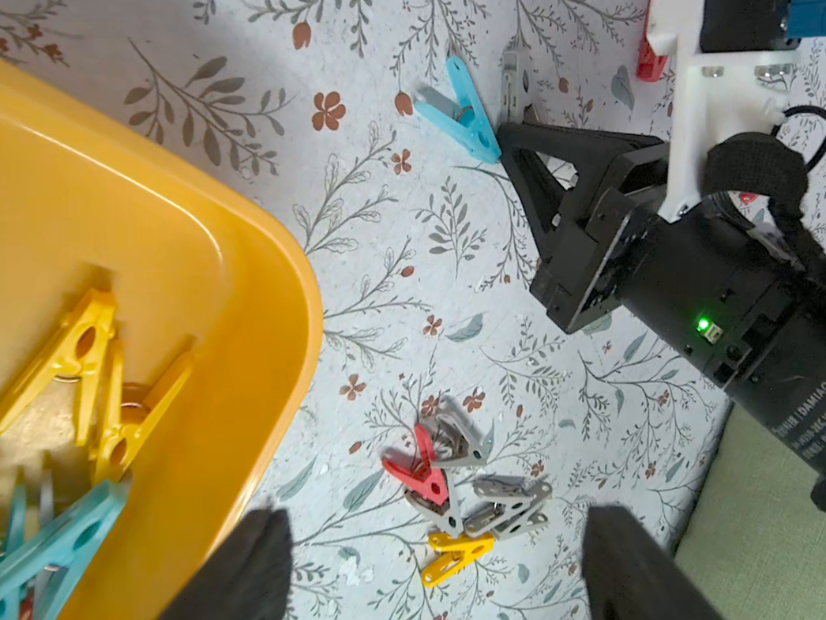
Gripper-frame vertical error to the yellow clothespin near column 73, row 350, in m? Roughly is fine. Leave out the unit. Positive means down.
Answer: 0.03
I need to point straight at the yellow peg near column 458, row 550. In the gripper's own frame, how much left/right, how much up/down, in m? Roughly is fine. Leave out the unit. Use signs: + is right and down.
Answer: 0.01, 0.26
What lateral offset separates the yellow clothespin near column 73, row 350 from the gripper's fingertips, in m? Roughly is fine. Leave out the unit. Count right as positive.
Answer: -0.13
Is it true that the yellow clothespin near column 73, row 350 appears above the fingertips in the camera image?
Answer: yep
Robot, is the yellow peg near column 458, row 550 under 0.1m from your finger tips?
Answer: nope
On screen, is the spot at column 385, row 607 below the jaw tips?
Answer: yep
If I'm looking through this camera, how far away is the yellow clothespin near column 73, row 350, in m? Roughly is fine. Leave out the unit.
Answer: 0.19
